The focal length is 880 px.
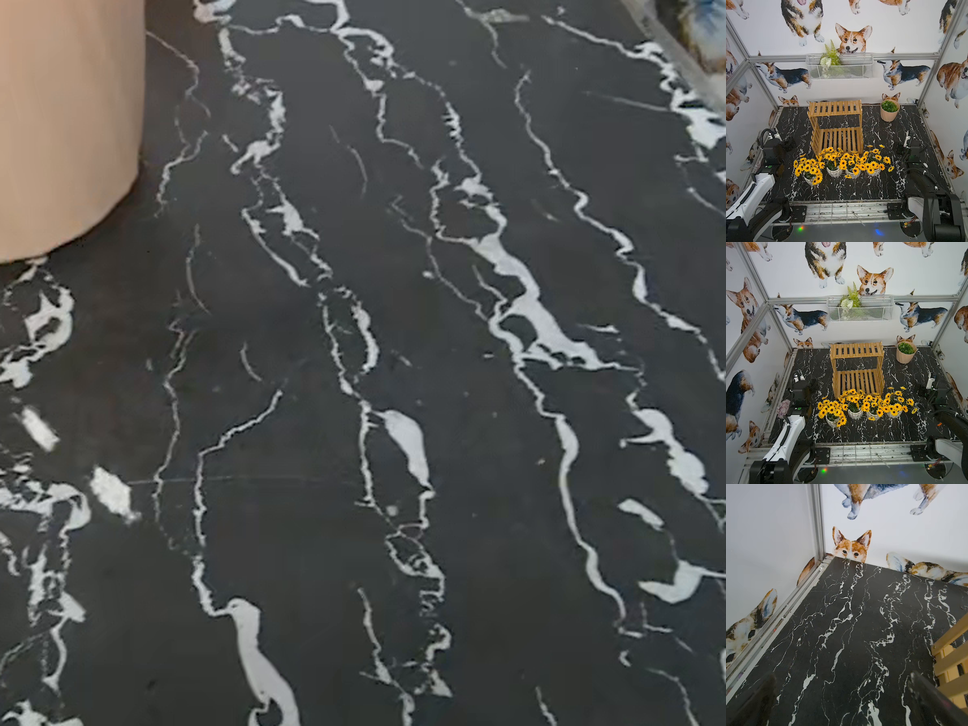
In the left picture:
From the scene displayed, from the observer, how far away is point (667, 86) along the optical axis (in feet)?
1.21

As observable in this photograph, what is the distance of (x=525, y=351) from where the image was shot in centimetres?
28.4

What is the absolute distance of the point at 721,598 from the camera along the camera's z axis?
0.763ft

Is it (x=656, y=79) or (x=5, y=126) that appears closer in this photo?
(x=5, y=126)

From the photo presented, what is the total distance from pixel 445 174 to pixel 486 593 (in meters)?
0.16

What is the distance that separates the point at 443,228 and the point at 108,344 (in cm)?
12.1

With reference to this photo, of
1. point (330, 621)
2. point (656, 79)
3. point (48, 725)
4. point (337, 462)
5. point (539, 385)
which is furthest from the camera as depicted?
point (656, 79)

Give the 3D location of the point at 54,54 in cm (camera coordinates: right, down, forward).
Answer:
(-9.1, -8.2, 25.6)

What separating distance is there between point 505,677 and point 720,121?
0.23 metres

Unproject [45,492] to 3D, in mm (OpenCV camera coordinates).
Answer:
(-94, 36, 244)

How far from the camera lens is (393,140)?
0.35 meters

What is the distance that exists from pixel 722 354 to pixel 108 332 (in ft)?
0.62

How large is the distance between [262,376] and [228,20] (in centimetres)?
19.5

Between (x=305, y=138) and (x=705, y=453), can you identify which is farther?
(x=305, y=138)

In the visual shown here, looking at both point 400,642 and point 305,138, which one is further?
point 305,138

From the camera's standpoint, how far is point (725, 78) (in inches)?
17.43

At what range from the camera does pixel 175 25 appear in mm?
402

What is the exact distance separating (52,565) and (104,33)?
0.15m

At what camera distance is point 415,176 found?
33.7 centimetres

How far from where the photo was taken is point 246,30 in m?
0.40

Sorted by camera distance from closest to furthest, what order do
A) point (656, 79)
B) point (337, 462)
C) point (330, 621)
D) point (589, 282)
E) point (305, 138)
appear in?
point (330, 621) < point (337, 462) < point (589, 282) < point (305, 138) < point (656, 79)

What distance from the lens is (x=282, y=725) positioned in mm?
204

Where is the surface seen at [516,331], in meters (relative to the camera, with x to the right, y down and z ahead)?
(0.045, -0.007, 0.289)
